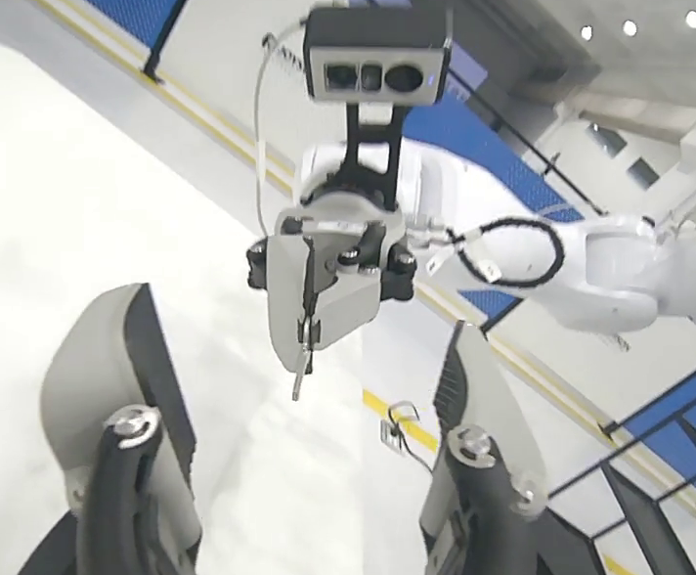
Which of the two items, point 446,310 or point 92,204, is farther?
point 446,310

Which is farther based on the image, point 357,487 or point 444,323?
point 444,323

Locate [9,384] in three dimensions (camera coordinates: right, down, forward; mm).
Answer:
(-203, 57, 259)

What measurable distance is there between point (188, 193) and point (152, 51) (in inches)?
110.09

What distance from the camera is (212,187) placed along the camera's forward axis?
2.47m

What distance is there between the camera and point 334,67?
22.9 cm

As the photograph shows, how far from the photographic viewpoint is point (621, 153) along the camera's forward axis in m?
5.59

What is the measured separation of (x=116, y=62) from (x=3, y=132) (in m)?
2.77

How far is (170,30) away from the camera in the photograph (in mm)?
2846

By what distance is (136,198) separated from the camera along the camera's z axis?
515 mm

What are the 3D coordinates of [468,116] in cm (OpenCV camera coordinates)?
(74.2, -104.9, 302.4)

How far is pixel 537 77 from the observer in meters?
6.47

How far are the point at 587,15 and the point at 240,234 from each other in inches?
267.05

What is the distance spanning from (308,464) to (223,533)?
0.12 meters

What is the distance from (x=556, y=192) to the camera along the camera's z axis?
3.27 m

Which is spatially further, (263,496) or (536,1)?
(536,1)

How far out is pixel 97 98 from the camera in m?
2.24

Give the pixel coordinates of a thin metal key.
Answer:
[299, 375]
